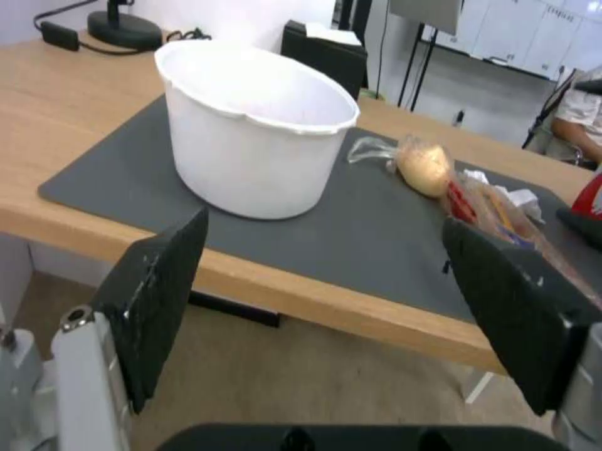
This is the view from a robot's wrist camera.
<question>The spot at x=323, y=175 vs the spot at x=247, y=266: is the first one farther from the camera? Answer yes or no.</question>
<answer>yes</answer>
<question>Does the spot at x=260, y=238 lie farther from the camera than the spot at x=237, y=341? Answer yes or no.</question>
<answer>no</answer>
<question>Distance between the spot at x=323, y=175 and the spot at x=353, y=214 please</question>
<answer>distance from the spot at x=323, y=175 to the spot at x=353, y=214 is roughly 0.070 m</answer>
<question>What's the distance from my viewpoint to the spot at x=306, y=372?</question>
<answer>The camera's distance to the spot at x=306, y=372 comes out to 1.143 m.</answer>
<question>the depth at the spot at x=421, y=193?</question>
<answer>From where the picture was taken, the spot at x=421, y=193 is about 0.473 m away.</answer>
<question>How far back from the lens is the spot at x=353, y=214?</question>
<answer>Along the camera's viewing axis, the spot at x=353, y=214 is 0.391 m out.</answer>
